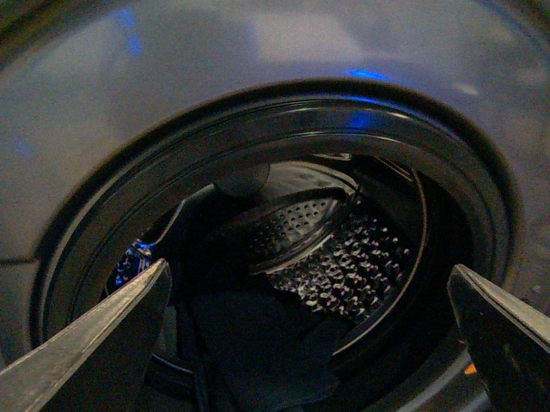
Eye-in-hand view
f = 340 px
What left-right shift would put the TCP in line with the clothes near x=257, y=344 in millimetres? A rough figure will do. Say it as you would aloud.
Left thirty-four millimetres
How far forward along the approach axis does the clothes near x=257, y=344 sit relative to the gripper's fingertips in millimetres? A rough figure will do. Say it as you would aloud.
Two hundred thirty-seven millimetres
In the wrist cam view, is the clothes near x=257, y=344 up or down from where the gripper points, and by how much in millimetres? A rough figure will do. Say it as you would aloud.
Down three hundred twenty-nine millimetres
